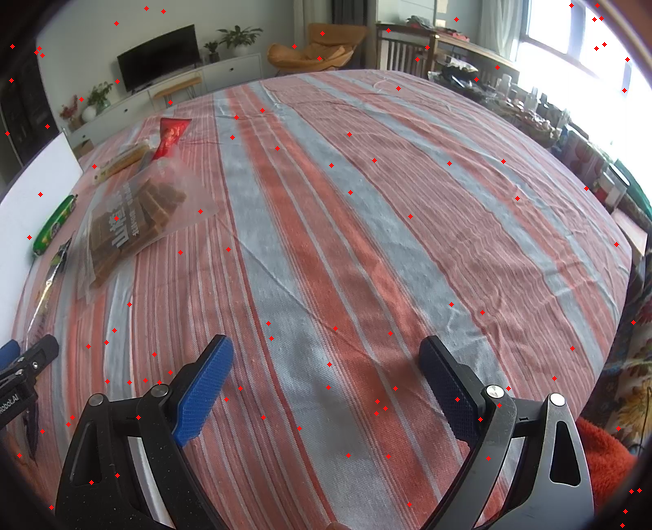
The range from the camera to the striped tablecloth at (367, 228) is 16cm.
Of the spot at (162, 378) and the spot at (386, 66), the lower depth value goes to the spot at (162, 378).
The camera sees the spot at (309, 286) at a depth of 14cm.
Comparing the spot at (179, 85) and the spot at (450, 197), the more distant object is the spot at (179, 85).
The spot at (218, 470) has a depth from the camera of 8cm.
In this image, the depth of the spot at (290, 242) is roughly 16cm.
